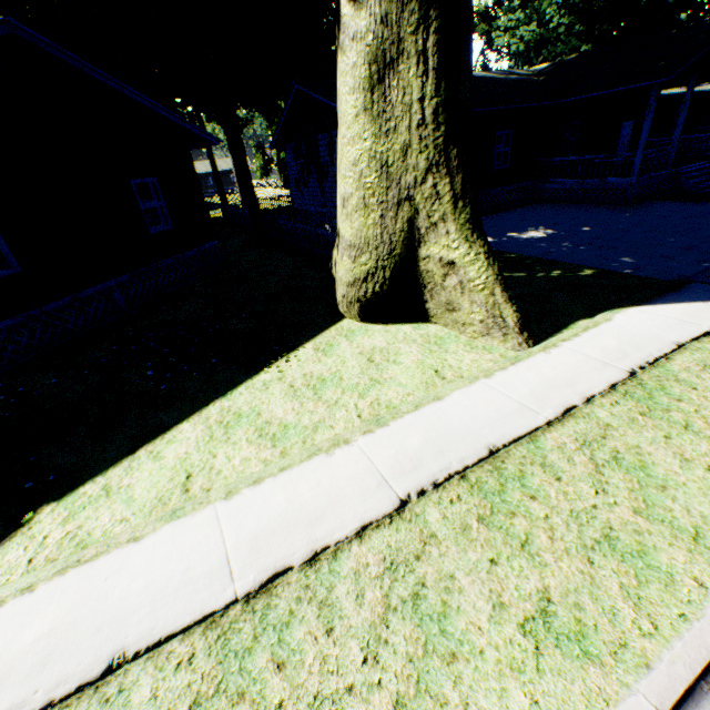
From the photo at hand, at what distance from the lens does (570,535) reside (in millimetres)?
3205

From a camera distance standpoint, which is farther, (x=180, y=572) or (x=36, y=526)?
(x=36, y=526)

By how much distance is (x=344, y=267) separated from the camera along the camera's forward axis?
7.92 meters

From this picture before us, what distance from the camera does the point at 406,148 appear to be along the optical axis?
643cm

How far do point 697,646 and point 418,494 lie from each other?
87.0 inches

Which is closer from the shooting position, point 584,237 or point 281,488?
point 281,488

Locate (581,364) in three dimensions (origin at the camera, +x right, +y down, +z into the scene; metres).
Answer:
(3.51, 0.15, 5.49)

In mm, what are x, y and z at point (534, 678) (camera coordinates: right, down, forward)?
(1208, 2181, 2395)

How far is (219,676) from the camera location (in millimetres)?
2619

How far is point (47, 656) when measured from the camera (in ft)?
9.45

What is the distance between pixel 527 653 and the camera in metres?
2.51

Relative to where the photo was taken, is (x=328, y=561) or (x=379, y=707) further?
(x=328, y=561)

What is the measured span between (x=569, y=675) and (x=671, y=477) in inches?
91.2

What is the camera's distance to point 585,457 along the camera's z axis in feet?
12.9

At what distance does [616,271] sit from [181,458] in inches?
414

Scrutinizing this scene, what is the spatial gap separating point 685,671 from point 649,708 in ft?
1.24

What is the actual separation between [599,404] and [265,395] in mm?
4904

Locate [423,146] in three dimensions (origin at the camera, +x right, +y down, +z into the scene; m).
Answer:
(1.21, -3.69, 6.30)

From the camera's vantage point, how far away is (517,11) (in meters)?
40.6

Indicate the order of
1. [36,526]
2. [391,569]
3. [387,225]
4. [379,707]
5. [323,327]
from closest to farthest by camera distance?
1. [379,707]
2. [391,569]
3. [36,526]
4. [387,225]
5. [323,327]

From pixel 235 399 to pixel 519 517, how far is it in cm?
450

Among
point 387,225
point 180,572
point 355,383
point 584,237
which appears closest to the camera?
point 180,572

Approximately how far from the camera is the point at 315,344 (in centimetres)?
746
